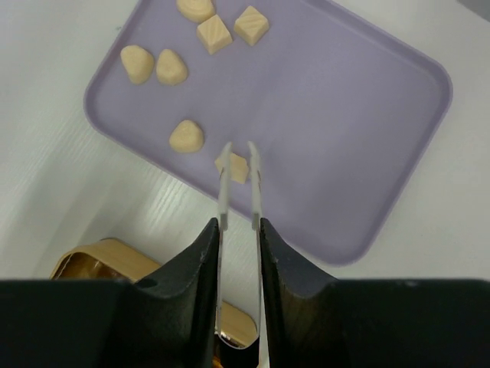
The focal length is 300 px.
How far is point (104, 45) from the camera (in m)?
0.295
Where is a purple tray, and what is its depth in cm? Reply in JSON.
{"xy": [341, 105], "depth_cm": 29.3}
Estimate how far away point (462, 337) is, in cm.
3.1
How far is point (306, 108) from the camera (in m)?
0.293
